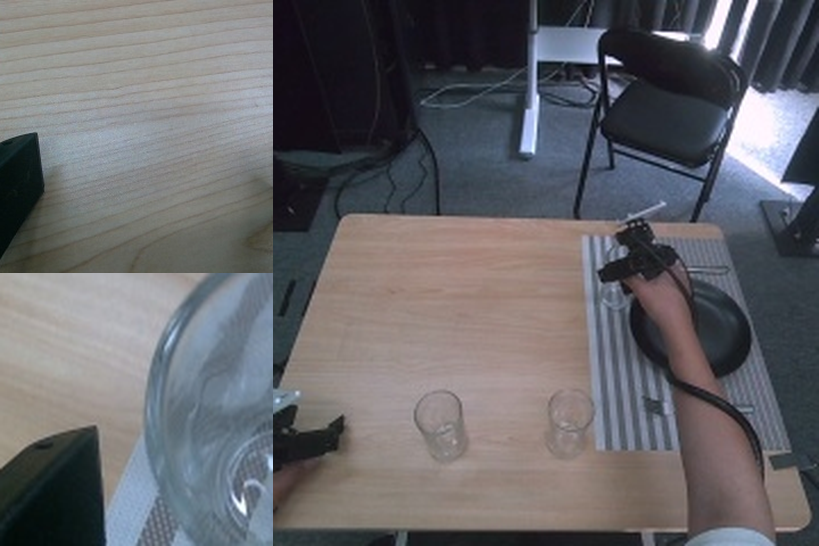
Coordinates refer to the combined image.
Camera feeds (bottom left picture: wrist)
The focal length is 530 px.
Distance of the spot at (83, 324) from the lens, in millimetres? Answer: 214 mm
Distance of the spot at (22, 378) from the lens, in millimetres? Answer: 212 mm
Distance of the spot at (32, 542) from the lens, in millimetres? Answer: 77 mm
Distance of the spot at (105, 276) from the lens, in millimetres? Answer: 219 mm
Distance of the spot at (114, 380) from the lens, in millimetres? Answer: 206 mm
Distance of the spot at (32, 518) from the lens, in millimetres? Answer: 77 mm
